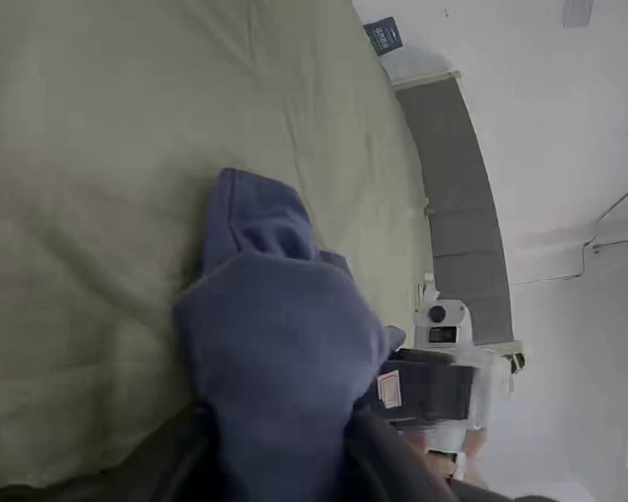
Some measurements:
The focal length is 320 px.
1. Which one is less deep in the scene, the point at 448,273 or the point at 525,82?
The point at 448,273
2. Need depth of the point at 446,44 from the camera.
113.8 cm
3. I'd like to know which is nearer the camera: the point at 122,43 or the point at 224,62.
The point at 122,43
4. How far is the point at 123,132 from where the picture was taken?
9.6 cm
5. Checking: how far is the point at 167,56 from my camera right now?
12.0 cm
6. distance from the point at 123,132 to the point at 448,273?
111.8 cm
